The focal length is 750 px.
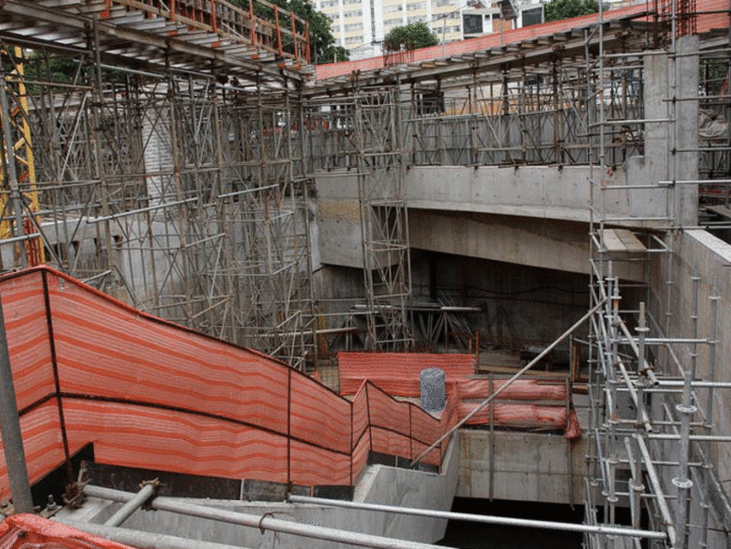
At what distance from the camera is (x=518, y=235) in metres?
18.9

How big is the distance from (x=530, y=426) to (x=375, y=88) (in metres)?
10.3

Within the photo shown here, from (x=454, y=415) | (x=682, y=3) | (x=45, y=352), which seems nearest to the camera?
(x=45, y=352)

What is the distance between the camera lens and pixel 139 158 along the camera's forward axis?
53.0ft

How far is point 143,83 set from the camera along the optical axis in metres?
17.4

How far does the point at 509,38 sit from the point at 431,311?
13430 millimetres

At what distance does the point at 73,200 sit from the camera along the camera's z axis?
81.5ft

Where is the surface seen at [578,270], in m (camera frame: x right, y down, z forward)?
(4.96, -0.09, 17.53)

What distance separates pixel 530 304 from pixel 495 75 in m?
7.21

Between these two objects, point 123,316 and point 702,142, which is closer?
point 123,316

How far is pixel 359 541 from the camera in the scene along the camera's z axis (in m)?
3.19

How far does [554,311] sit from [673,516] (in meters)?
15.4

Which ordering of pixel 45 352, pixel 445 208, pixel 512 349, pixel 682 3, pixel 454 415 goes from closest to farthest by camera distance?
pixel 45 352 < pixel 682 3 < pixel 454 415 < pixel 445 208 < pixel 512 349

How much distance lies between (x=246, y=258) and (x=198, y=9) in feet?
23.9

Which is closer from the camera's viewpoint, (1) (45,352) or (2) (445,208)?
(1) (45,352)

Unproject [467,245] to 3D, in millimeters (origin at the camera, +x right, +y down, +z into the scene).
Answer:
(2786, -784, 20527)

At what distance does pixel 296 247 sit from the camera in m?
20.1

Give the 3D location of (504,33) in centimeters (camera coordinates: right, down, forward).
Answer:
(566, -983, 3063)

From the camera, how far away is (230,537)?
6208 mm

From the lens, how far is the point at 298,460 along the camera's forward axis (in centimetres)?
815

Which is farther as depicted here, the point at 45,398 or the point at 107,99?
the point at 107,99

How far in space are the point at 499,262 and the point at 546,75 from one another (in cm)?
608

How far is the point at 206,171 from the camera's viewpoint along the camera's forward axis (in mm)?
14656
